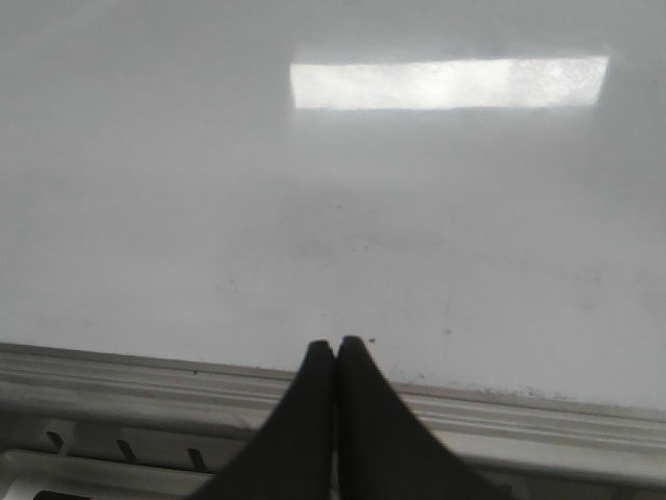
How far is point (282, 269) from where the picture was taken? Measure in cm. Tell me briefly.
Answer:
Approximately 18.4 centimetres.
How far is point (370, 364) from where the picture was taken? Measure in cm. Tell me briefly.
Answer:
Approximately 9.9 centimetres.
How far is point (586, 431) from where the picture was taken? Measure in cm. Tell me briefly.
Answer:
Approximately 16.4 centimetres.
